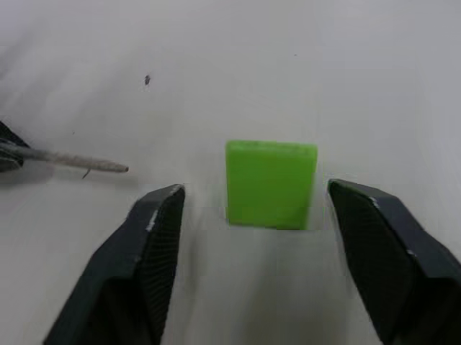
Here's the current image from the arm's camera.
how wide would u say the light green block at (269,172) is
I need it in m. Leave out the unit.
0.029
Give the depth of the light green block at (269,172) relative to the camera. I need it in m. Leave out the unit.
0.093
